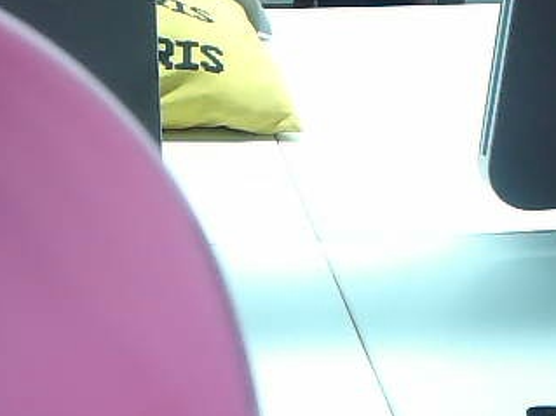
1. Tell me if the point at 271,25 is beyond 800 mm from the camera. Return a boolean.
True
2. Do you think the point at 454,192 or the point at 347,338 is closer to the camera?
point at 347,338
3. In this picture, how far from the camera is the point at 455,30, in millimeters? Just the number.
1072
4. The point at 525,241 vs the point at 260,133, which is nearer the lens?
point at 525,241
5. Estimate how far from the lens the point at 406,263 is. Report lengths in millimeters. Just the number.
489
